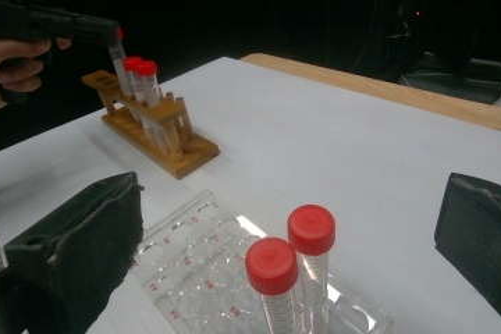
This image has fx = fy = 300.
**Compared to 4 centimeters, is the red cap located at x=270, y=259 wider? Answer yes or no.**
no

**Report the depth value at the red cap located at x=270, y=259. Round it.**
12 centimeters

